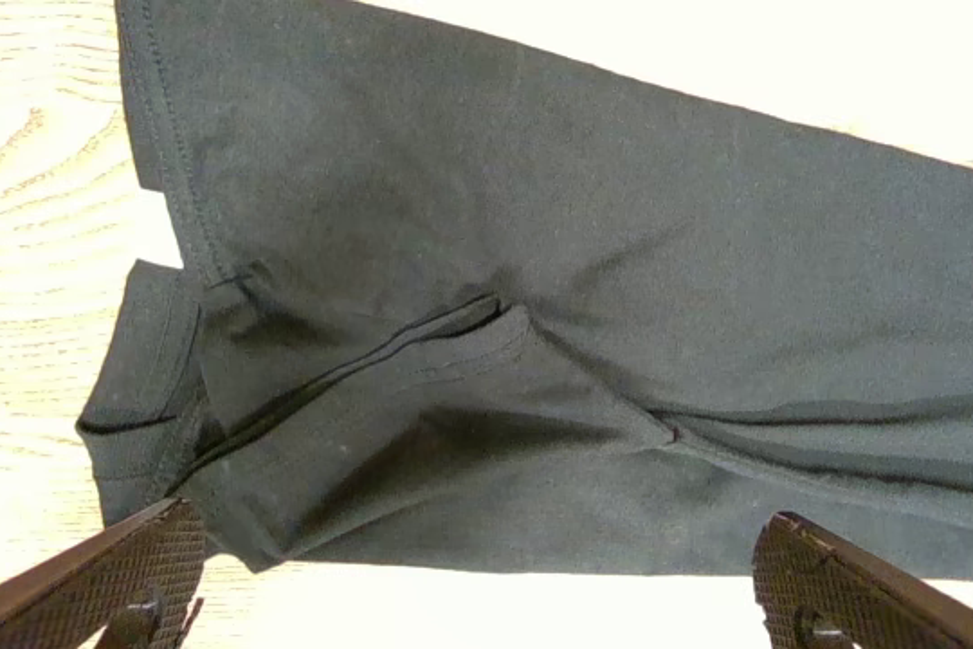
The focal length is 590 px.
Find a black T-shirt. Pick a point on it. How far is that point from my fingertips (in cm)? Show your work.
Where the fingertips would meet: at (477, 533), depth ≈ 9.5 cm
Black T-shirt: at (579, 316), depth ≈ 24.5 cm
Ahead = object depth − fingertip depth = 24.5 − 9.5 = 15.0 cm
Right of the fingertips ≈ 4.1 cm
Down from the fingertips ≈ -3.8 cm
Distance = √(ahead² + right² + down²) = √(15.0² + 4.1² + (-3.8)²) = 16.0 cm
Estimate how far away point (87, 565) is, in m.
0.069
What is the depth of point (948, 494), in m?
0.264
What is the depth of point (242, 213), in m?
0.231
